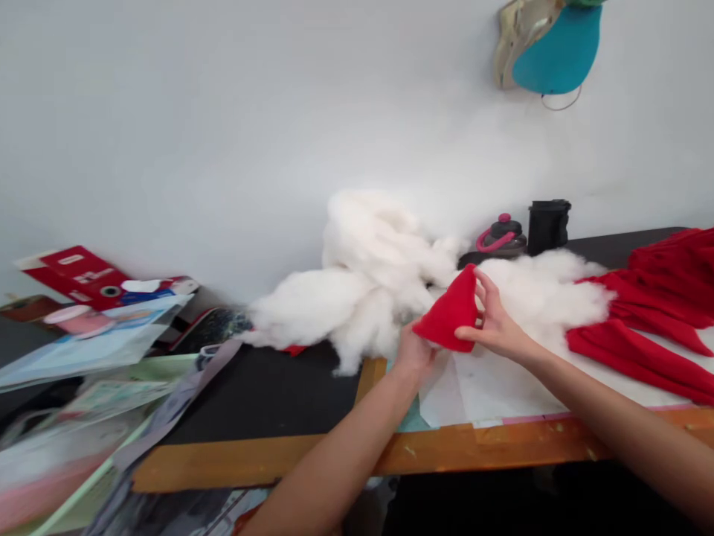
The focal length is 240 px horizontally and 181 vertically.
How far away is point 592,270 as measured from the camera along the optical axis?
1.340 ft

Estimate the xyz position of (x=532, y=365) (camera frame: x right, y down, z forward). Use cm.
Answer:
(19.8, 14.9, 22.8)

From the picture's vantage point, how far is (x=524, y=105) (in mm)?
419

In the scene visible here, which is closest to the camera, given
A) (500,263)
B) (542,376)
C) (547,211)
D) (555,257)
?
(542,376)

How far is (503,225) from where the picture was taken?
1.797ft

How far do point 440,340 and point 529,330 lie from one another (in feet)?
0.490

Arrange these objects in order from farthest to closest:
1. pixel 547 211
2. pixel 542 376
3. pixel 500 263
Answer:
pixel 547 211 → pixel 500 263 → pixel 542 376

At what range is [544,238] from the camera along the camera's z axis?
0.489 meters

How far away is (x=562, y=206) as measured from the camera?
1.400 feet

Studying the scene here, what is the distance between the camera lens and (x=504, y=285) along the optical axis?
1.051 ft

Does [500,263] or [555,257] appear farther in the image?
[555,257]

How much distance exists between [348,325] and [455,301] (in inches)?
8.12

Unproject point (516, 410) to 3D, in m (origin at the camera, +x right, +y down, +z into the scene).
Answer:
(0.202, 0.247, 0.262)

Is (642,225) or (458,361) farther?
(642,225)

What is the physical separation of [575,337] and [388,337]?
11.47 inches

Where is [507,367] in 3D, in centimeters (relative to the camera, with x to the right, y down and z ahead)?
(22.3, 20.1, 30.9)

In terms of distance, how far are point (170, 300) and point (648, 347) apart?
1.132 metres

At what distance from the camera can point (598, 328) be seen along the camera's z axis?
266 millimetres

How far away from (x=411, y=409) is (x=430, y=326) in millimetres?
159

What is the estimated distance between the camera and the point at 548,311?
0.298m

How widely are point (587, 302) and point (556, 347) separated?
11.3 cm

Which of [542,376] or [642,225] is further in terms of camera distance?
[642,225]

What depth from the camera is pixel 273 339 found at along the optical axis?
49.0 centimetres
